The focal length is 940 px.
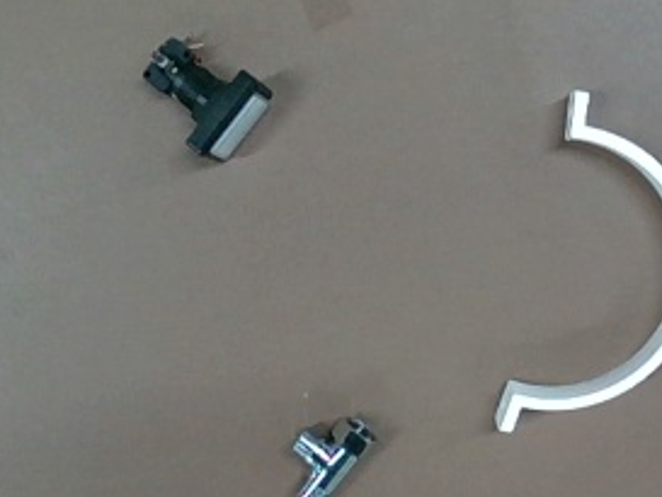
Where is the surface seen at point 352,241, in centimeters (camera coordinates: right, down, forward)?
(1.3, -0.3, 54.7)

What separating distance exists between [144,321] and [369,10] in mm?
218

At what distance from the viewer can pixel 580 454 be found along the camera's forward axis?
1.783ft

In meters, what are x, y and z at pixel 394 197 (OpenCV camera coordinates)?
(0.037, -0.028, 0.543)

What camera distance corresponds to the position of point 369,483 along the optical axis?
1.825 feet

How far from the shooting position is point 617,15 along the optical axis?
1.721 ft

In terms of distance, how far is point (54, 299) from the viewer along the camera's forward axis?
566 mm

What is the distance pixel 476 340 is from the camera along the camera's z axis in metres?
0.544

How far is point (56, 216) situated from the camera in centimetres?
56.1

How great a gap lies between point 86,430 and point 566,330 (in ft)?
0.958

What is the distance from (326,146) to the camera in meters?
0.545

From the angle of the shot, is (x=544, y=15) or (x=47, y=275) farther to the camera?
(x=47, y=275)

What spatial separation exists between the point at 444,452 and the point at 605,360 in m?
0.110

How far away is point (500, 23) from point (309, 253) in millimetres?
167

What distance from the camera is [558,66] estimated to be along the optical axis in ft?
1.737

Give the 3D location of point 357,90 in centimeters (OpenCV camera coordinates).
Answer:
(1.6, -8.6, 54.1)

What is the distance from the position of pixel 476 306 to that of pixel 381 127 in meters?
0.115

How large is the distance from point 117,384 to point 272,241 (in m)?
0.127

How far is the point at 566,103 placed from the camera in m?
0.530

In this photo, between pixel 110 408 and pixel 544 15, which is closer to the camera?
pixel 544 15
